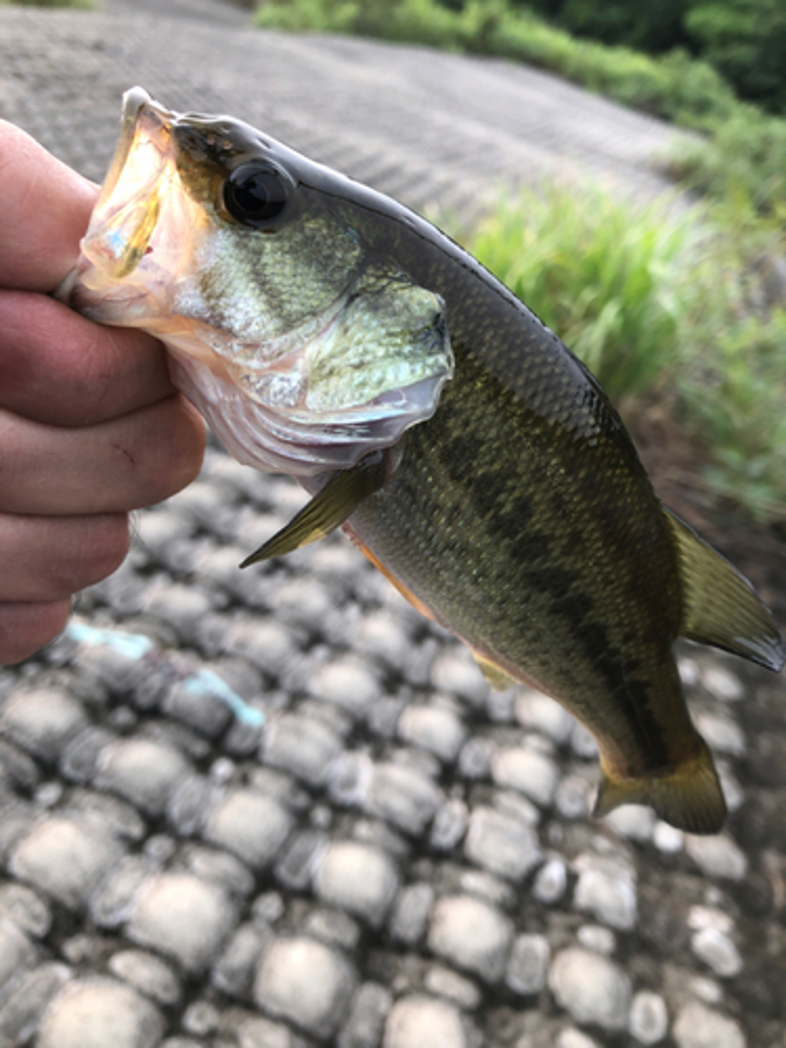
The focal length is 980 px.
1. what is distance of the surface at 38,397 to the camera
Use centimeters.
Roughly 65.0 centimeters.
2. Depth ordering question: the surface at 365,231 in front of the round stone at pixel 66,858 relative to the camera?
Yes.
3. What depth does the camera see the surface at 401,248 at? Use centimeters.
Roughly 66.2 centimeters.
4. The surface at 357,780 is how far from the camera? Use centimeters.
Roughly 116.7 centimeters.
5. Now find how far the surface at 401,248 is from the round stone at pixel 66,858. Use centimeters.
Roughly 68.4 centimeters.
